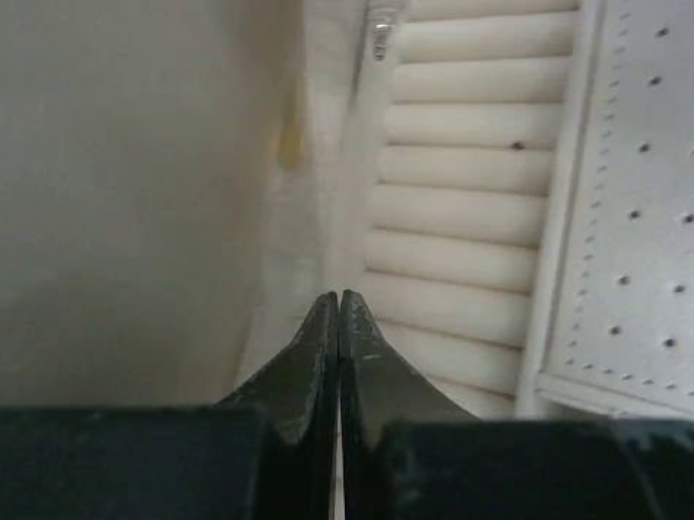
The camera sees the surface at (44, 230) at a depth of 14.0 cm.
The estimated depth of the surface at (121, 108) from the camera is 15.2 cm.
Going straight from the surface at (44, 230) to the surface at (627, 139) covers 14.5 cm.
